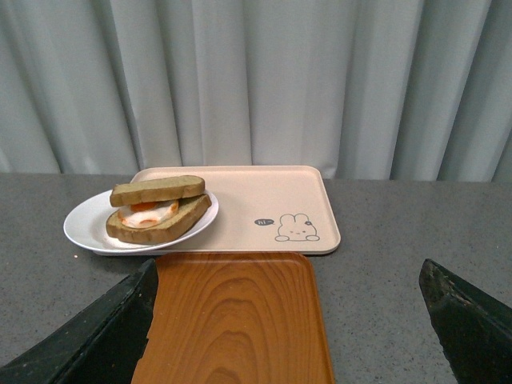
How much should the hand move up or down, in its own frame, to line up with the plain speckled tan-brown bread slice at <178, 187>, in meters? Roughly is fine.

Down by 0.15m.

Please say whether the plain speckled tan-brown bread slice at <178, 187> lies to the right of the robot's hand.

No.

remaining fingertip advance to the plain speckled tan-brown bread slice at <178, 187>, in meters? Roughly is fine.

0.33m.

